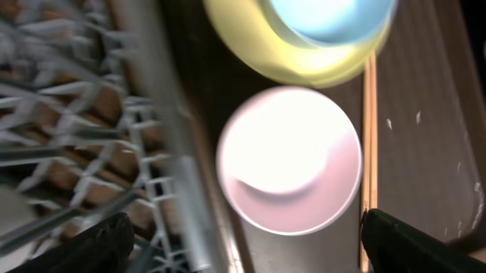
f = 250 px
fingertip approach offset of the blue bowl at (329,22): 20.9 cm
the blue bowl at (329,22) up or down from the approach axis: up
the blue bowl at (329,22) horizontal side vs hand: right
